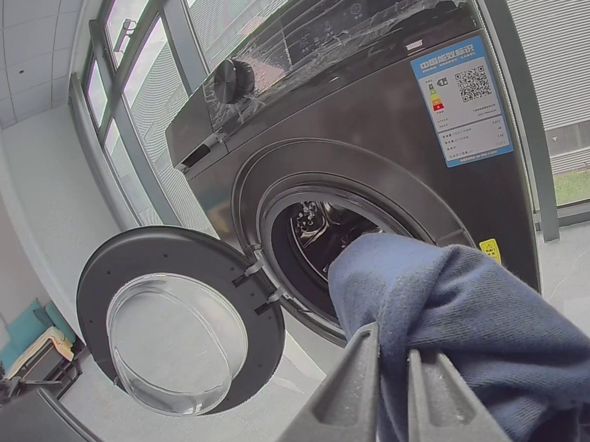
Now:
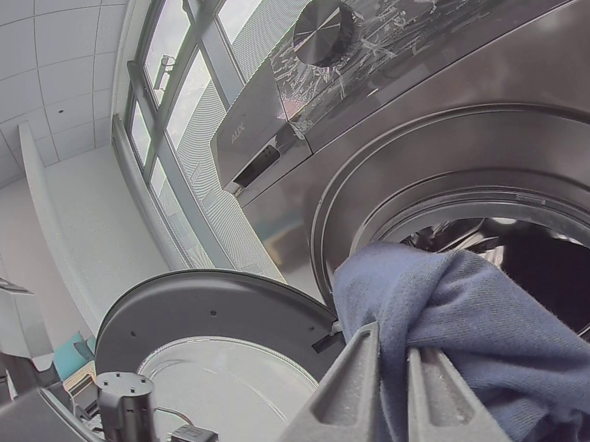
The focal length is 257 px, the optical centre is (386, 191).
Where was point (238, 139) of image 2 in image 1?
[184, 134]
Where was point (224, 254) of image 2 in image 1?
[173, 213]
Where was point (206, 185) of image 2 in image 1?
[157, 148]
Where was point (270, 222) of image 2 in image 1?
[207, 194]
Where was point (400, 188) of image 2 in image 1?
[279, 179]
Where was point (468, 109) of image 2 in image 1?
[305, 140]
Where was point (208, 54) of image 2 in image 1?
[167, 21]
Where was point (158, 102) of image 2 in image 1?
[117, 64]
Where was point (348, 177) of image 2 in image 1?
[250, 169]
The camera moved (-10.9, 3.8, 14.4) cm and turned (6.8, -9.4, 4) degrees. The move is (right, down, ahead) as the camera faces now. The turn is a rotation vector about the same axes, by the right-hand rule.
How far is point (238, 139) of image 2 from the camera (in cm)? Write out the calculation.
Match in image 1: (184, 134)
Lens distortion: too large to triangulate
Estimated depth ≈ 29.8 cm
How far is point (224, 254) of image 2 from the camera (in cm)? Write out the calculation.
Match in image 1: (173, 213)
Lens distortion: too large to triangulate
Estimated depth ≈ 226.7 cm
